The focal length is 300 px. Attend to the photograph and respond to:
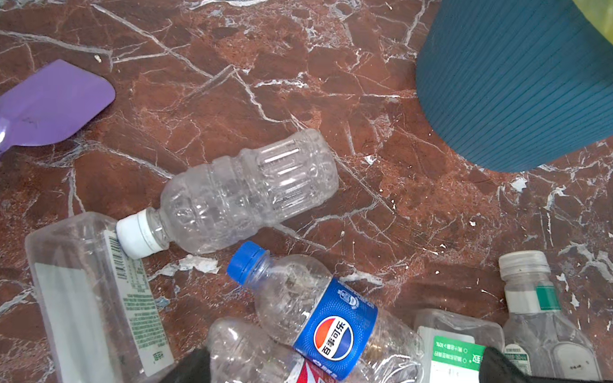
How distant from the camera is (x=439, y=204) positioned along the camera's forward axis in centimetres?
29.7

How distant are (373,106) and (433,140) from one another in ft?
0.246

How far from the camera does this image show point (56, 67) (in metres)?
0.303

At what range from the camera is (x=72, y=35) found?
325 millimetres

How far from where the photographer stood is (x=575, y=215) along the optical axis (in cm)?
30.3

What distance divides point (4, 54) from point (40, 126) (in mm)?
103

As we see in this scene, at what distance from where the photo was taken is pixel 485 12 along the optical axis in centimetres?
20.7

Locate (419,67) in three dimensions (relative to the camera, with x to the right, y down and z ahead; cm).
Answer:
(12.7, -12.8, 32.1)

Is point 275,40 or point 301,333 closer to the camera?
point 301,333

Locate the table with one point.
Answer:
(240, 44)

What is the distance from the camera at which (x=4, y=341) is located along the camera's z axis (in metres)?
0.245

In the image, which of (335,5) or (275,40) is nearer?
(275,40)

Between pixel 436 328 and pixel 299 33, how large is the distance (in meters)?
0.316

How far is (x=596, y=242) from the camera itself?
295 mm

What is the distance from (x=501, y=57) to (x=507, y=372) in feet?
0.709

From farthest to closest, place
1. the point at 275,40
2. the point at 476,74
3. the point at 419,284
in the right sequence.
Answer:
1. the point at 275,40
2. the point at 419,284
3. the point at 476,74

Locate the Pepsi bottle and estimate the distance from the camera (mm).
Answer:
[335,336], 203 mm

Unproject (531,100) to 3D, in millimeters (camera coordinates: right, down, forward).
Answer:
(174, -66, 213)

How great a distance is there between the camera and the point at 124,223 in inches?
9.02
